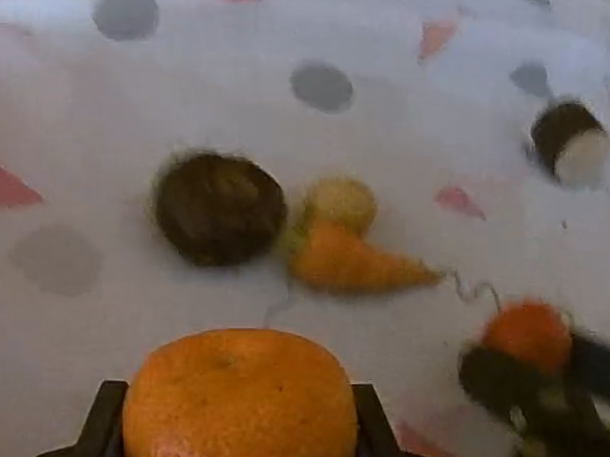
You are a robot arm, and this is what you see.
In camera coordinates, the dark round fruit at (219, 211) has a depth of 0.20 m.
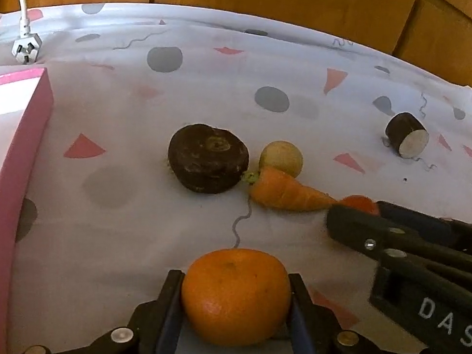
In camera coordinates, the small yellow fruit at (281, 154) has a depth of 0.17 m.
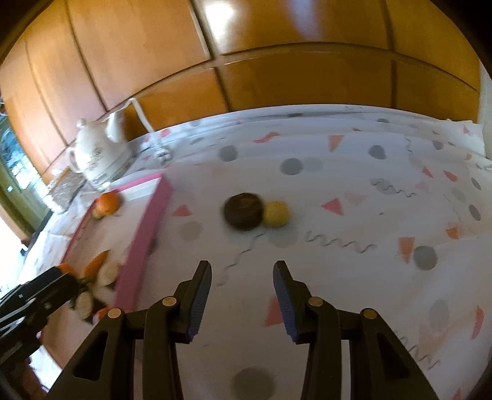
In camera coordinates, the small yellow ball-like fruit at (275, 213) has a depth of 0.18 m.
